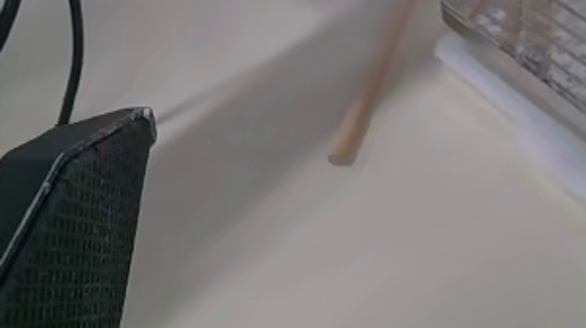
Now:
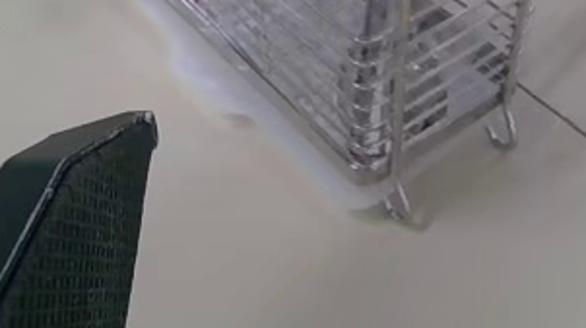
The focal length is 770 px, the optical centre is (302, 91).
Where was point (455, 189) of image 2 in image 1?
out of view
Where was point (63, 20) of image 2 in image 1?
[388, 98]
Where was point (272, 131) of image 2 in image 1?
out of view
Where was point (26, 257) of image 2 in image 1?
on the gripper
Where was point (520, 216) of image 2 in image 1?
out of view
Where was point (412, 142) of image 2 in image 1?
out of view
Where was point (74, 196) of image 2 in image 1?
on the gripper
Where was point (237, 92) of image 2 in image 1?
out of view
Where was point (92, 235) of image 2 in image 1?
on the gripper
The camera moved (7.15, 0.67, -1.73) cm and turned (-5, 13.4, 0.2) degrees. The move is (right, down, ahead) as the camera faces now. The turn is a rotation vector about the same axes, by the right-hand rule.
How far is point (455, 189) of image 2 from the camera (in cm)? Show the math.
Match in image 1: out of view, so can't triangulate
Depth ≈ 29.1 cm
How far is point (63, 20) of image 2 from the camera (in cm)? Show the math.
Match in image 1: (388, 98)
Lens distortion: small
Corrected for the turn = (388, 98) rotated by (5, -13.4, -0.2) degrees = (207, 30)
Disparity in x = 207 − 63 = 144 px
Pixels from centre = 207 − 302 = -95 px
Depth = (focal length × move right − pixels from centre × move ahead) ÷ disparity = (770 × 7.15 − (-95) × (-1.73)) ÷ 144 = (5505.5 − 164.35) ÷ 144 = 5341.15 ÷ 144 = 37.1 cm
